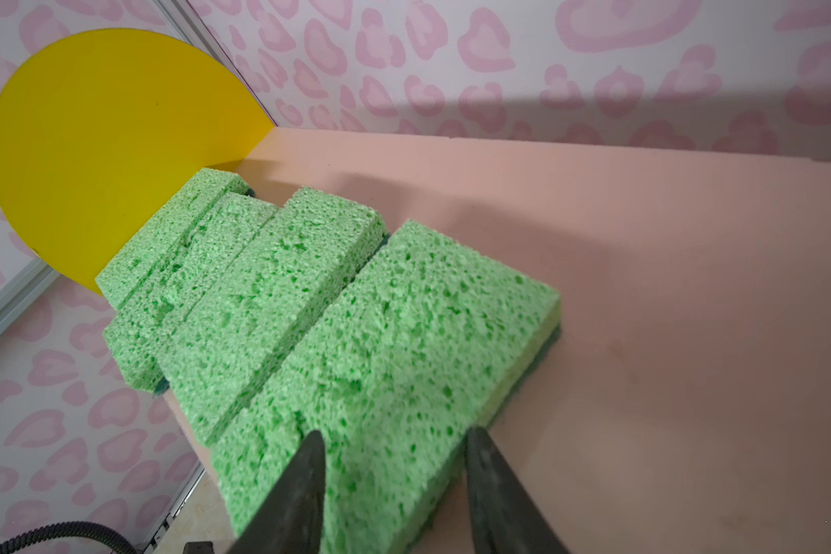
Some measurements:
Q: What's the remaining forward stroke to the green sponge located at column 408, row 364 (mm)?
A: approximately 20 millimeters
